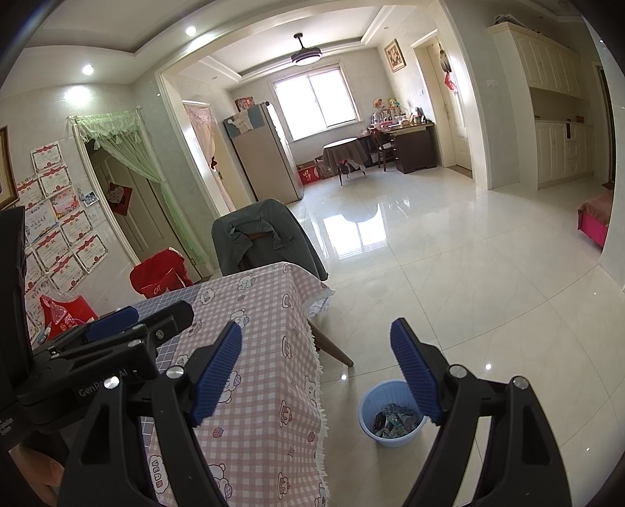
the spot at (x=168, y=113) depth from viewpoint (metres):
1.76
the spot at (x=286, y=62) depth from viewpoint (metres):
3.46
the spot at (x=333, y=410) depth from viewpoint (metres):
0.98
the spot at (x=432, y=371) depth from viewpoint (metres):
0.08
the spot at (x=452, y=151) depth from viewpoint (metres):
3.16
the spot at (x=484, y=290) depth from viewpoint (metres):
1.21
